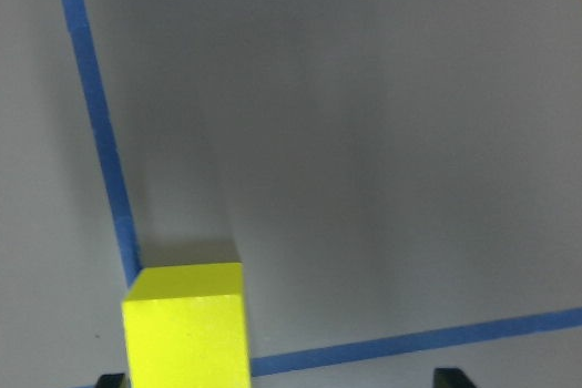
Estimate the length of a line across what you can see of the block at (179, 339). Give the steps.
Actual span: about 4.9 cm
Edges: (127, 343), (246, 335)
Span in pixels = sqrt((246 - 127)^2 + (343 - 335)^2) = 119 px
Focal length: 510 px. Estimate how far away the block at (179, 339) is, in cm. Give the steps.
Depth = focal length * actual span / span in pixels = 510 * 4.9 / 119 = 21.0 cm
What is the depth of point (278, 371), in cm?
26.6
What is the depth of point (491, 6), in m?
0.236
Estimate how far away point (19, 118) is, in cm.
24.8
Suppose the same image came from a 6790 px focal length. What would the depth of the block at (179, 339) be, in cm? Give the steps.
Depth = focal length * actual span / span in pixels = 6790 * 4.9 / 119 = 279.6 cm
